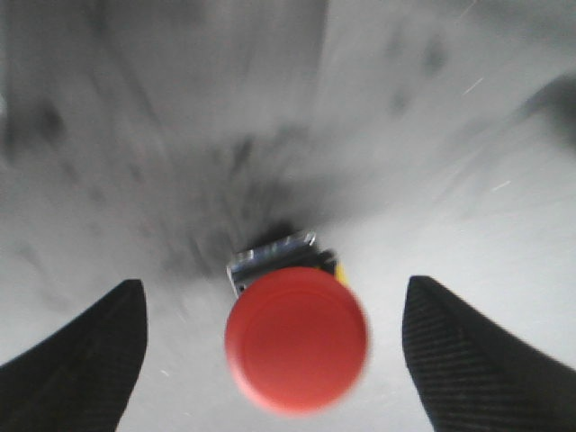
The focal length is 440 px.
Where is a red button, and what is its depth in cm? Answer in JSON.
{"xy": [297, 333], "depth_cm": 11.1}
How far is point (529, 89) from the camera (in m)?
0.189
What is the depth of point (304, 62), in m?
0.185
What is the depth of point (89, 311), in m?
0.095
